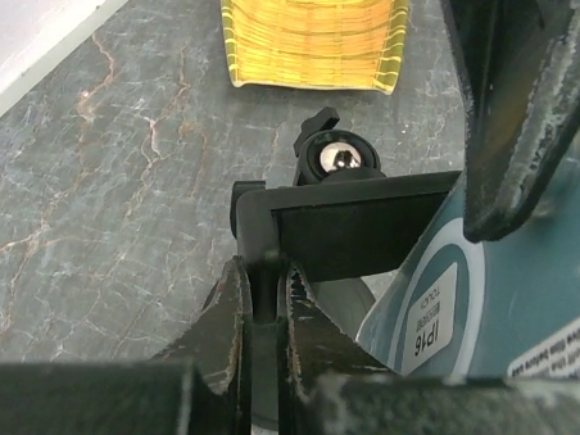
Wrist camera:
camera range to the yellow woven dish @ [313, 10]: 47.2 cm
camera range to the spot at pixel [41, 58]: 42.9 cm
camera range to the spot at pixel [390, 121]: 41.3 cm
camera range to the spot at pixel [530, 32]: 8.5 cm
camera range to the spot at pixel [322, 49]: 43.2 cm
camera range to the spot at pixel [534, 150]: 7.5 cm
